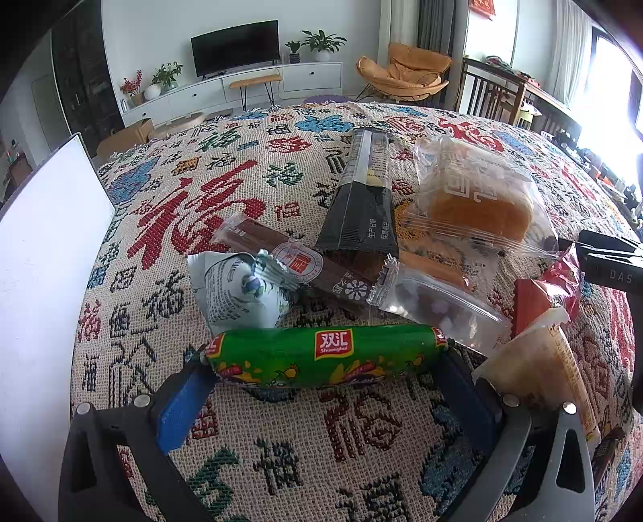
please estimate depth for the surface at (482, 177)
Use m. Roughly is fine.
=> 0.12
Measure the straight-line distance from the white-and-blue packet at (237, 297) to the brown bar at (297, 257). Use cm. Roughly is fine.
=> 4
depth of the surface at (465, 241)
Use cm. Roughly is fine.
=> 15
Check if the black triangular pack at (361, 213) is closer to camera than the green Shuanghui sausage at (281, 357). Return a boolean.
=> false
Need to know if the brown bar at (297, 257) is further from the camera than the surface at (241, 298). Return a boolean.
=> true
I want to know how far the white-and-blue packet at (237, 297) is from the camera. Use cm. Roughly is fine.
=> 9
